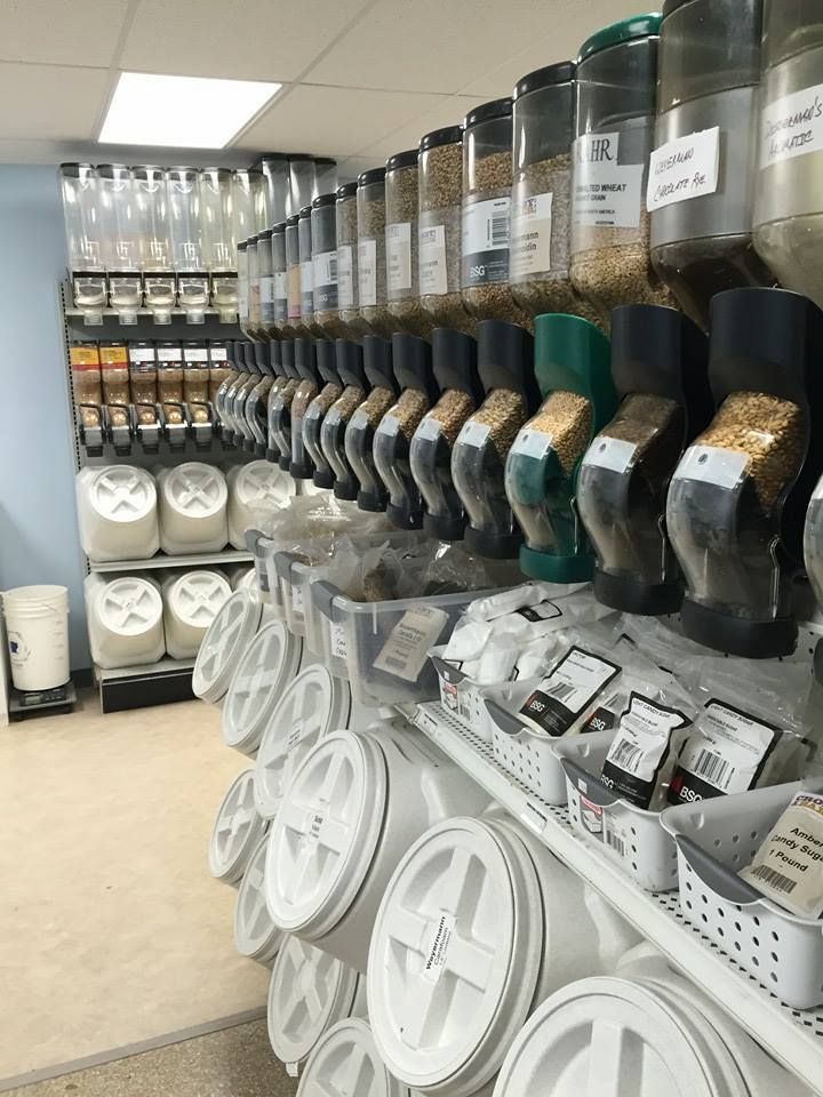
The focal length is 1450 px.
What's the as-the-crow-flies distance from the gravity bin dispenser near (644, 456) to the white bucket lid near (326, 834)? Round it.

about 1.0 m

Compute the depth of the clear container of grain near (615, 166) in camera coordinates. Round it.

about 1.7 m

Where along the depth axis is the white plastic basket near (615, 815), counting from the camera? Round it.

about 1.6 m

